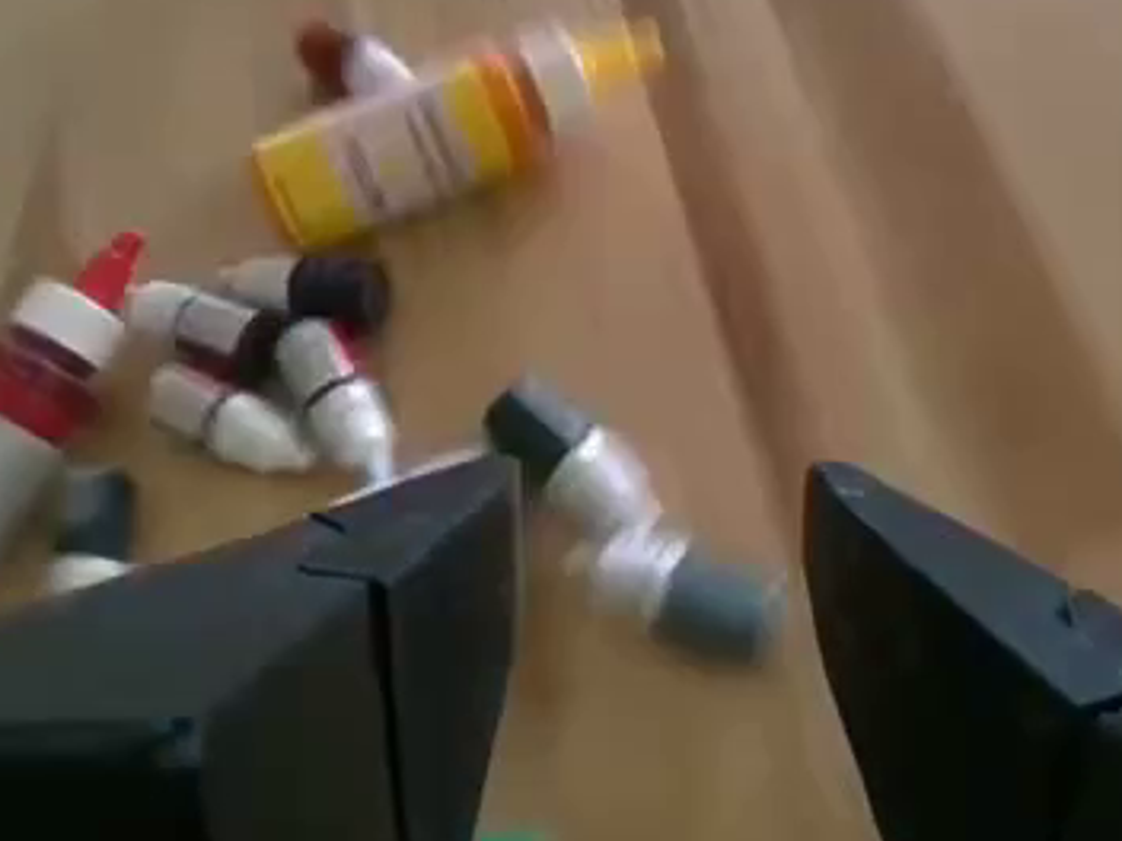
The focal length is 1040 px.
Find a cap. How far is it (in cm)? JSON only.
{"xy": [533, 422], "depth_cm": 25.1}
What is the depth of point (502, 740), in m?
0.24
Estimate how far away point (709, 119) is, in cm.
30.5
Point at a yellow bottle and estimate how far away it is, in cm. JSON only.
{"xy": [406, 148], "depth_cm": 28.1}
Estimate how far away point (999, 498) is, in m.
0.24
